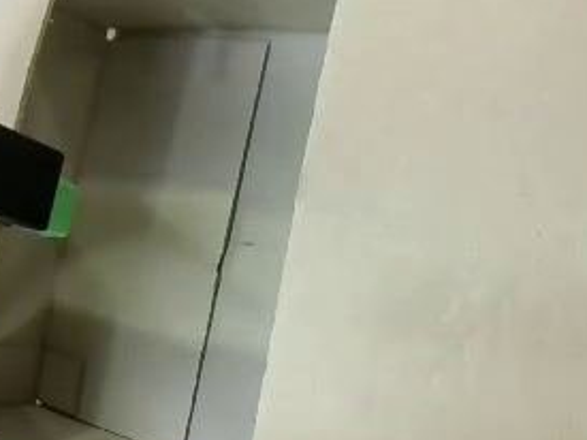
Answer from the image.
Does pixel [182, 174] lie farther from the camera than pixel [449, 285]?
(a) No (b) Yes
(b)
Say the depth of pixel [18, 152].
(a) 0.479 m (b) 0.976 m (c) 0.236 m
(c)
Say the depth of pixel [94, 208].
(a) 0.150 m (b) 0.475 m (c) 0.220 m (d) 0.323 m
(b)
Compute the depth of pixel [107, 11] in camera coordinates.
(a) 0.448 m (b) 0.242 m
(a)
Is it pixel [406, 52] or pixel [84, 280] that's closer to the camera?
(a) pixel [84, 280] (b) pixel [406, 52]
(b)
